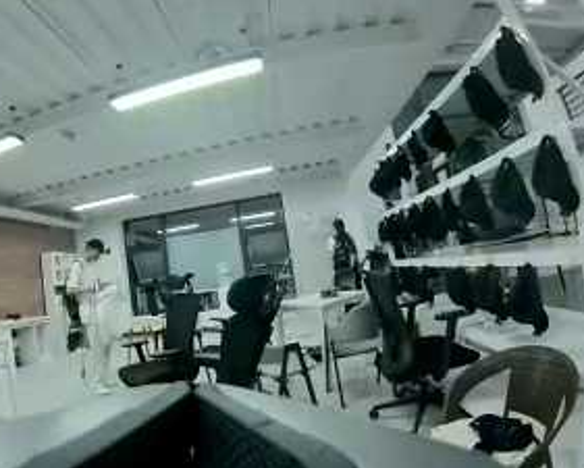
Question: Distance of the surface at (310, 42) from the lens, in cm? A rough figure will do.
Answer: Looks like 237 cm.

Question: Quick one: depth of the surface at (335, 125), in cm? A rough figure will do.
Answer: Somewhere near 430 cm.

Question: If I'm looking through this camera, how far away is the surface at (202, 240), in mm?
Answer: About 4610 mm from the camera.

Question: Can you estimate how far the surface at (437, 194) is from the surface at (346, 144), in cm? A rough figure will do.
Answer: About 306 cm apart.

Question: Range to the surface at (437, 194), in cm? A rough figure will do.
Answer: Approximately 190 cm.

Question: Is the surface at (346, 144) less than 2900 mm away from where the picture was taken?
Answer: No

